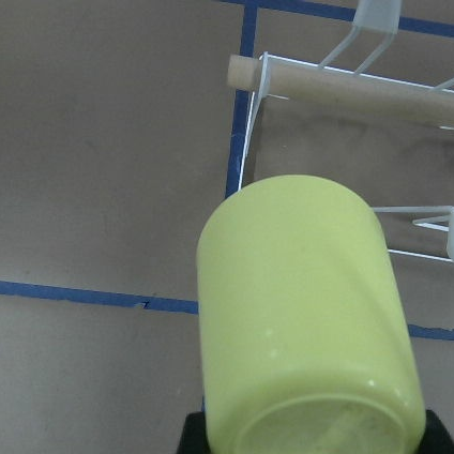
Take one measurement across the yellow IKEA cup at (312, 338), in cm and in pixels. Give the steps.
Physical size ≈ 6.0 cm
Endpoints: (202, 347), (407, 331)
Size in the image = √((407 - 202)² + (347 - 331)²) = 206 px
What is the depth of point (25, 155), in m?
0.368
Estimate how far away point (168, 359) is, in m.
0.383
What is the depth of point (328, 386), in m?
0.119
